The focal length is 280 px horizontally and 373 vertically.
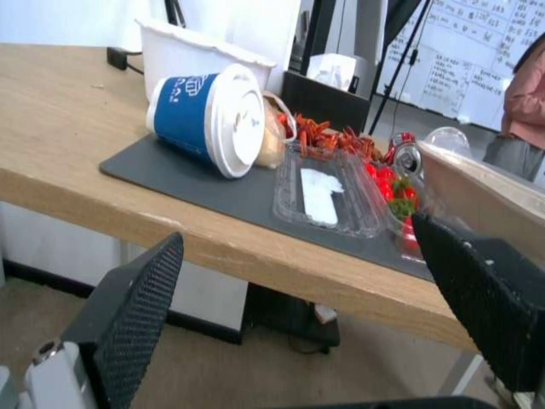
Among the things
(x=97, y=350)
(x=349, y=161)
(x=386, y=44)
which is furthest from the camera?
(x=386, y=44)

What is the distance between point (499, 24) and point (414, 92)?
2.387ft

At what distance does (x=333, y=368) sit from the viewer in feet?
3.64

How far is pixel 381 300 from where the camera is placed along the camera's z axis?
0.688 ft

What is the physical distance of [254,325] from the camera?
116.3 centimetres

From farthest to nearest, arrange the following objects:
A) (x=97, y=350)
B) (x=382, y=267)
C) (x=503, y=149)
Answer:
(x=503, y=149) → (x=382, y=267) → (x=97, y=350)

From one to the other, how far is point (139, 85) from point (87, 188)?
349mm

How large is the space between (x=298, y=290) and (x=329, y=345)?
39.80 inches

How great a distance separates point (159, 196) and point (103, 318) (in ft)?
0.55

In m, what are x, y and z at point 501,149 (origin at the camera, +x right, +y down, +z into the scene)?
(1.296, -0.262, 1.558)

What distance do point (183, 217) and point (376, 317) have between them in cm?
16.1

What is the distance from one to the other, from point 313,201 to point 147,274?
0.23 m

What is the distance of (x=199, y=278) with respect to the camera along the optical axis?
38.94 inches

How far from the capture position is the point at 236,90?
259mm

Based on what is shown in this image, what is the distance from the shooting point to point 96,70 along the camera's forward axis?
1.650 ft

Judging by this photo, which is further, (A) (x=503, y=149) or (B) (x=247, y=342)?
(A) (x=503, y=149)

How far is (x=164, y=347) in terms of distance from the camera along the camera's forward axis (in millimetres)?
981

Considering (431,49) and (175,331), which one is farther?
(431,49)

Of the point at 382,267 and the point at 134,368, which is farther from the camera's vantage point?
the point at 382,267

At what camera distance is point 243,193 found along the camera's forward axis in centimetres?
27.3

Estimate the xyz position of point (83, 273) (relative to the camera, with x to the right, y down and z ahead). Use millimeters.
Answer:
(-705, 176, 1010)

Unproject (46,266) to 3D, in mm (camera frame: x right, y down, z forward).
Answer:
(-841, 156, 1007)

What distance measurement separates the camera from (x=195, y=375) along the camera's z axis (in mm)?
935
